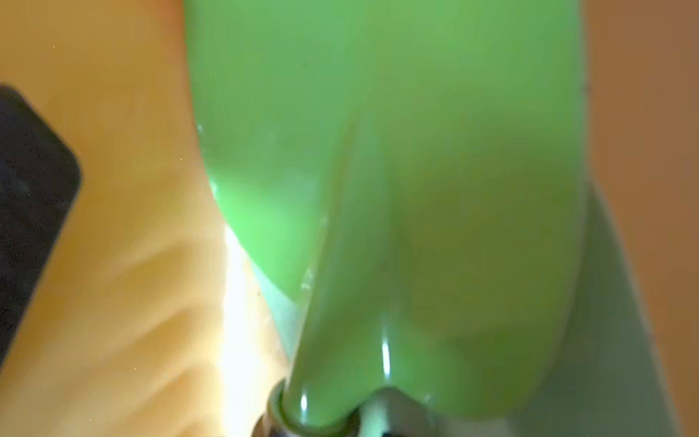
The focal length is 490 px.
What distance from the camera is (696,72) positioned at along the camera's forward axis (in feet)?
0.21

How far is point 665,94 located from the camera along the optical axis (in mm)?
66

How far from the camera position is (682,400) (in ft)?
0.26

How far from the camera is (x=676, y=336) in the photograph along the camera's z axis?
0.247ft

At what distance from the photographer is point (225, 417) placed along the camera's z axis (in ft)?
0.40

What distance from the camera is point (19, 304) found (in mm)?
58
